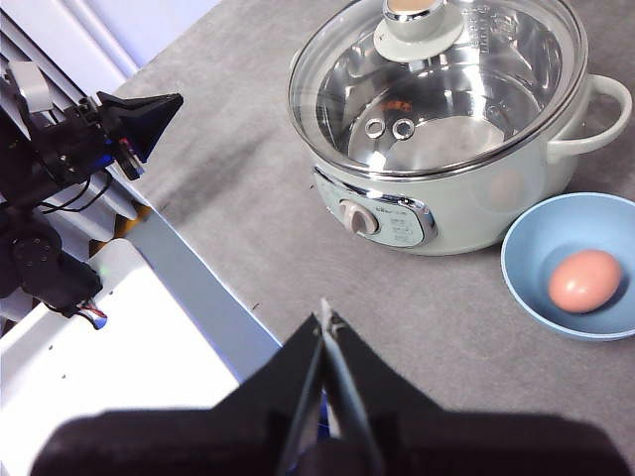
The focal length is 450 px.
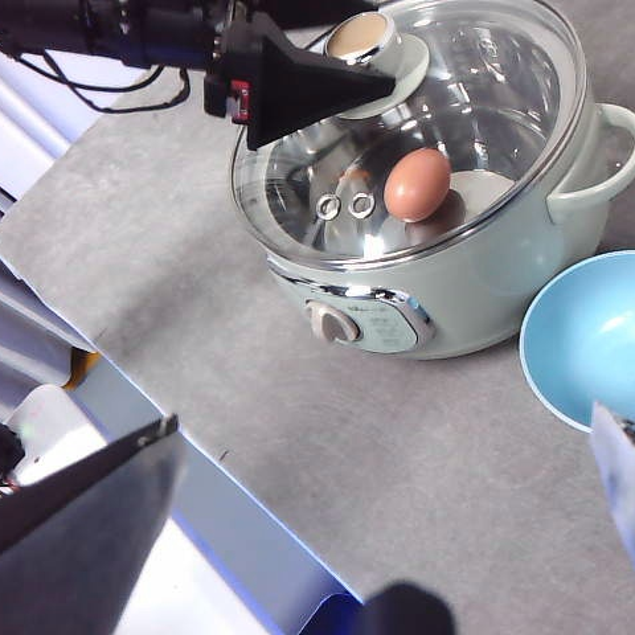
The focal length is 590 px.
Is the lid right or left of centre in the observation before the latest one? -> right
